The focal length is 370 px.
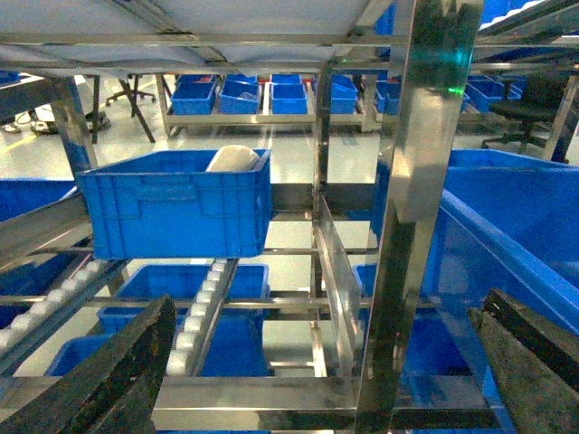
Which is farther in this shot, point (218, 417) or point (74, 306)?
point (74, 306)

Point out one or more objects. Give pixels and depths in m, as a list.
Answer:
- smaller blue crate [172, 202]: 0.637 m

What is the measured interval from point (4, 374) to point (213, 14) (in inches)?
19.06

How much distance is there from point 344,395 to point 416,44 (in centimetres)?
33.8

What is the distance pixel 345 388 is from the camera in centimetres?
39.5

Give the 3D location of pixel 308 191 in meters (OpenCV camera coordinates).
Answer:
(0.025, -0.102, 1.068)

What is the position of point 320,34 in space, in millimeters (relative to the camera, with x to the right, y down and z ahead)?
(25, -227, 431)

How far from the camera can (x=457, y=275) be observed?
426mm

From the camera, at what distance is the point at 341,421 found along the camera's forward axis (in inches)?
14.80

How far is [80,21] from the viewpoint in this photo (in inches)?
14.09

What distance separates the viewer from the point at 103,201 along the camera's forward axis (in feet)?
2.083

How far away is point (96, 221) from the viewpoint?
0.652 metres

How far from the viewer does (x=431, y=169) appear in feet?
0.795

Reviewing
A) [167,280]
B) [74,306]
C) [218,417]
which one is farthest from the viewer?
[167,280]

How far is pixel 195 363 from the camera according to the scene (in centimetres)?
44.7

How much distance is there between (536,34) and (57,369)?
998mm

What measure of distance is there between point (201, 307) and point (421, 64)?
17.47 inches

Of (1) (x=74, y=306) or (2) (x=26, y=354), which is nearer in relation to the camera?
(2) (x=26, y=354)
